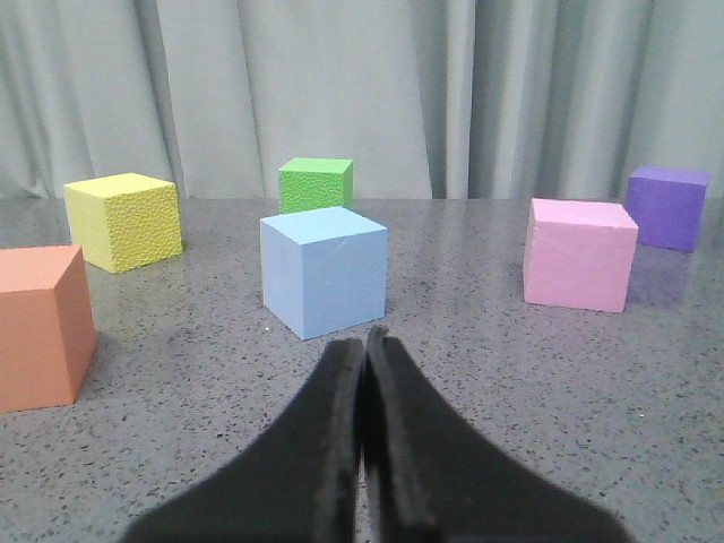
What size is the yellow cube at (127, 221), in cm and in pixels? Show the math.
True size ≈ 8.1 cm
Opposite edges: (71, 231), (177, 213)
Apparent size = sqrt((177 - 71)^2 + (231 - 213)^2) = 108 px
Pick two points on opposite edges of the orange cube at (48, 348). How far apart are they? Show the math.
True size ≈ 8.1 cm
Opposite edges: (48, 247), (48, 405)
Apparent size = 405 - 247 = 158 px
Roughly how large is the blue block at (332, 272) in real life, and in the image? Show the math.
True size ≈ 8.1 cm
Opposite edges: (263, 275), (386, 270)
Apparent size = sqrt((386 - 263)^2 + (275 - 270)^2) = 123 px
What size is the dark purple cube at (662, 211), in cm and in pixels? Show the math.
True size ≈ 7.3 cm
Opposite edges: (657, 245), (670, 168)
Apparent size = sqrt((670 - 657)^2 + (245 - 168)^2) = 78 px
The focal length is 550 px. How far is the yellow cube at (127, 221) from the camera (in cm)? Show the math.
Distance from the camera = focal length * true size / apparent size = 550 * 8.1 / 108 = 41.2 cm
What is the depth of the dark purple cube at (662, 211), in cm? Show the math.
Distance from the camera = focal length * true size / apparent size = 550 * 7.3 / 78 = 51.5 cm
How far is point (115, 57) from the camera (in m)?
0.583
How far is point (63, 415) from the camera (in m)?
0.262
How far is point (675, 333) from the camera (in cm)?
34.5
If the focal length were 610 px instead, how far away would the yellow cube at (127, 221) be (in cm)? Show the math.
Distance from the camera = focal length * true size / apparent size = 610 * 8.1 / 108 = 45.8 cm
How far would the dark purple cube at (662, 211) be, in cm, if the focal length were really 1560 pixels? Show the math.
Distance from the camera = focal length * true size / apparent size = 1560 * 7.3 / 78 = 146.0 cm
